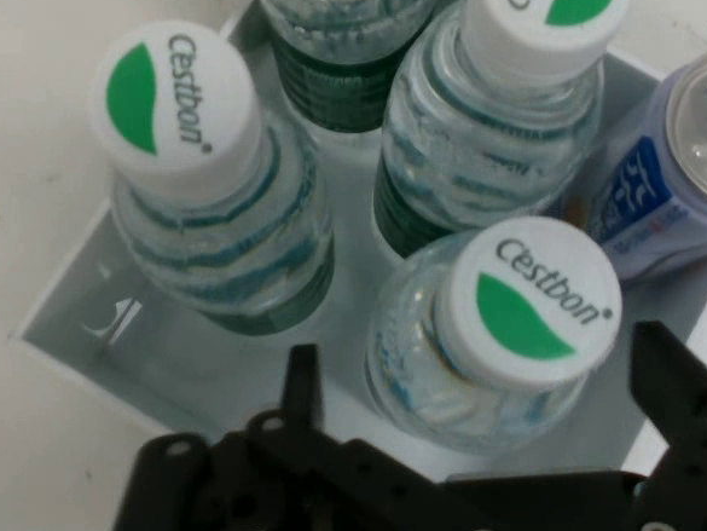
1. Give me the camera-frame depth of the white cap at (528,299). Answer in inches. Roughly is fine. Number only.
5
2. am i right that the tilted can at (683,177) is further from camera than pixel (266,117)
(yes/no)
yes
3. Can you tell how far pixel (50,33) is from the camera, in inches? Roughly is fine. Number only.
13
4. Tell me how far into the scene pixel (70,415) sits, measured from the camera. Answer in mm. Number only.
308
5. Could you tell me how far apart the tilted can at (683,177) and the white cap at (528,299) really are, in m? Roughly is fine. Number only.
0.09
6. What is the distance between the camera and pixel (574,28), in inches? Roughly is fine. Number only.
6
